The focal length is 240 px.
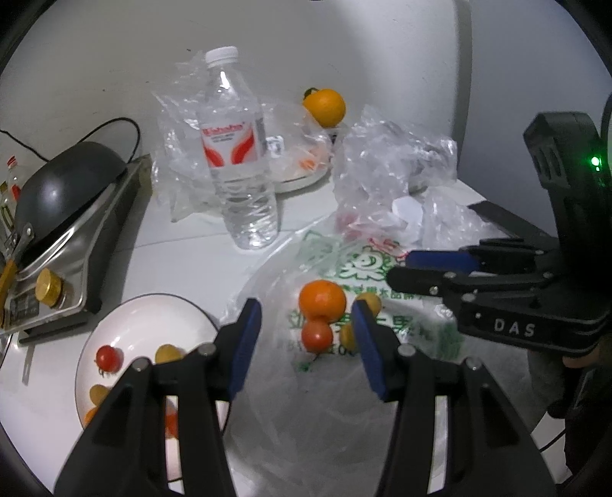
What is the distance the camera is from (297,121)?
0.326m

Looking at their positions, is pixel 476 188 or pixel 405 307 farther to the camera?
pixel 476 188

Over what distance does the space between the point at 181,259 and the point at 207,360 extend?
244 mm

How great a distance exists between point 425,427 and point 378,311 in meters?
0.153

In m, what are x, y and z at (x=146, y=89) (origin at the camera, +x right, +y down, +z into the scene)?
(-0.361, -0.360, 0.351)

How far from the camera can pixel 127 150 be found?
1.375 ft

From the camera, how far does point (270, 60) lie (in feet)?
1.353

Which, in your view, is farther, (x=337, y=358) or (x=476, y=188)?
(x=476, y=188)

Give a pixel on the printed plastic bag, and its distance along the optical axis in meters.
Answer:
(367,267), 0.247 meters

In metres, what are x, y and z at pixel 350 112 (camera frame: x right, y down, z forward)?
(0.124, -0.365, 0.552)

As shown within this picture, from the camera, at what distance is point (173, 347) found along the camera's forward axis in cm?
16.1

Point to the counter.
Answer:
[183, 260]

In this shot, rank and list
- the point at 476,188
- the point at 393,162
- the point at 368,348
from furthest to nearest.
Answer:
the point at 476,188, the point at 393,162, the point at 368,348

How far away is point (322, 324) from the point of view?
17.6 centimetres

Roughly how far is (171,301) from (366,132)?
0.264 metres

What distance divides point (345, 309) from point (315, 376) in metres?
0.063

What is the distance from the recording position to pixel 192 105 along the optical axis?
0.222 m

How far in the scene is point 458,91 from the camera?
57.8 cm

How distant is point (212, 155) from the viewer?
0.201m
